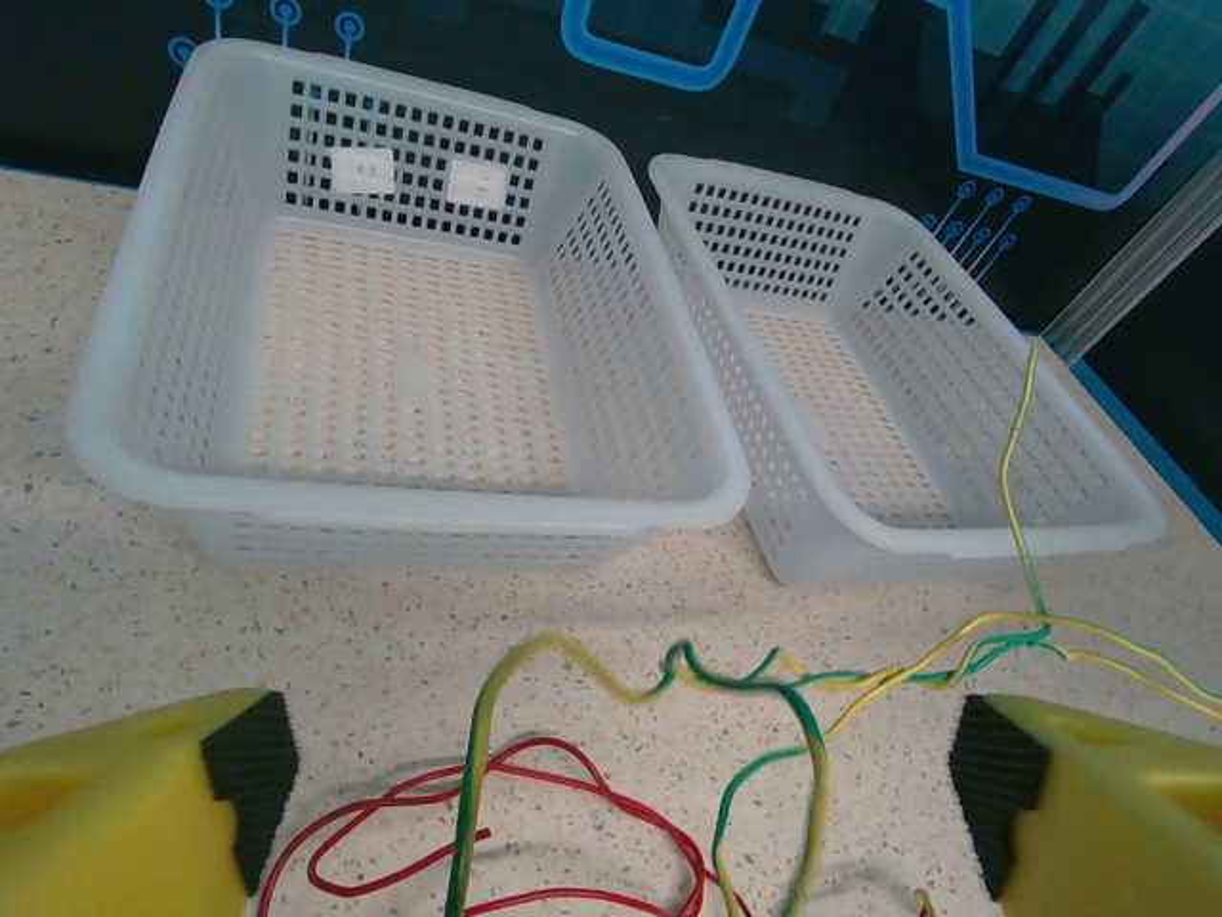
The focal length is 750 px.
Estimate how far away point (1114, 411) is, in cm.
80.4
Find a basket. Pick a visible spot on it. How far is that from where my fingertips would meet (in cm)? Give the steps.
Where the fingertips would meet: at (621, 730), depth: about 9.3 cm
Basket: at (396, 339), depth: about 46.1 cm
Ahead = object depth - fingertip depth = 46.1 - 9.3 = 36.8 cm
Right of the fingertips: about -13.4 cm
Down from the fingertips: about -10.8 cm
Total distance = sqrt(ahead^2 + right^2 + down^2) = sqrt(36.8^2 + (-13.4)^2 + (-10.8)^2) = 40.6 cm
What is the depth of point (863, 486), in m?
0.526
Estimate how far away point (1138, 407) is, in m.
0.794
